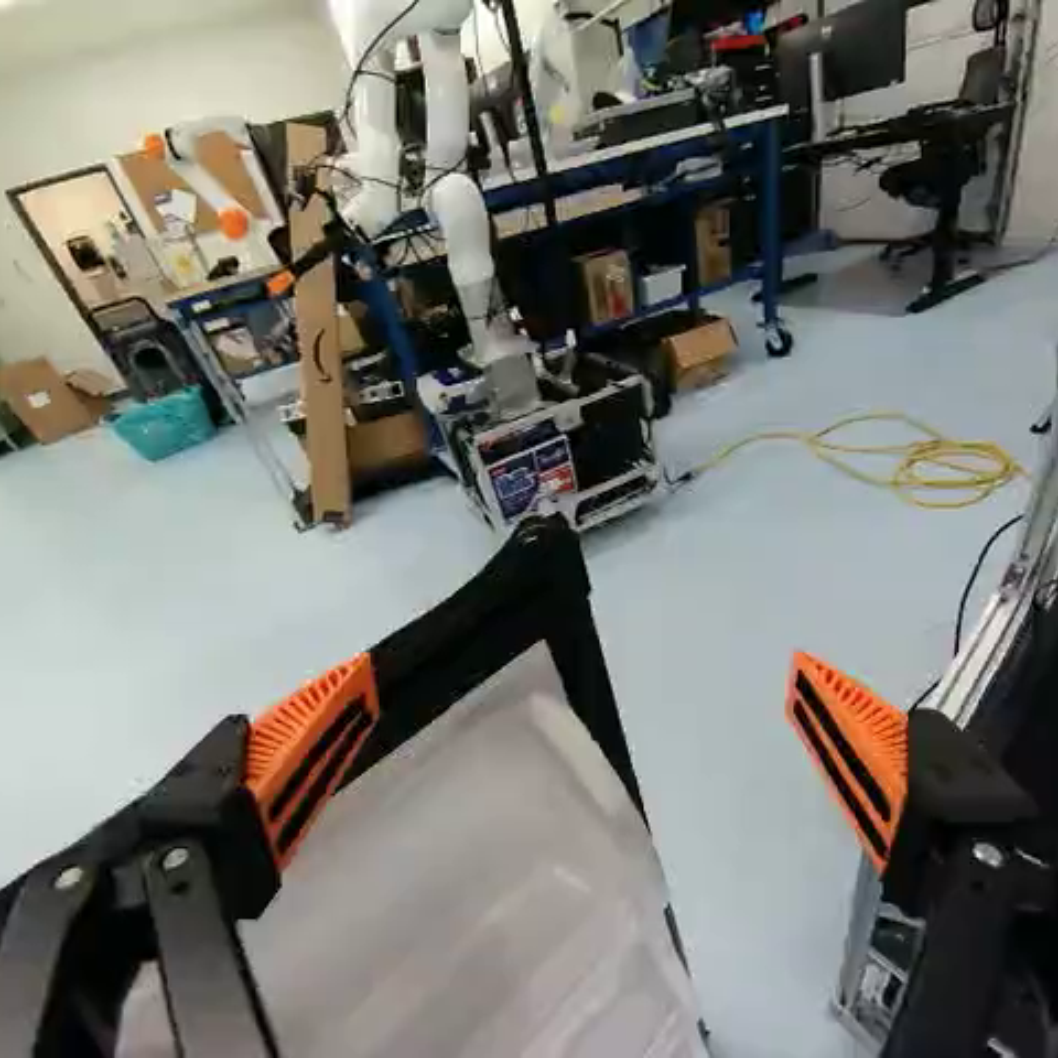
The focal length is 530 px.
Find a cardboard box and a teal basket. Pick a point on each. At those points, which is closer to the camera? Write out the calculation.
Cardboard box: pixel (699, 353), depth ≈ 238.6 cm
Teal basket: pixel (170, 424), depth ≈ 337.1 cm
Compare the depths: 238.6 < 337.1
Closer to the camera: cardboard box
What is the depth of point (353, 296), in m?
2.42
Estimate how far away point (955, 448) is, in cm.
168.9
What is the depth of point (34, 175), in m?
4.14
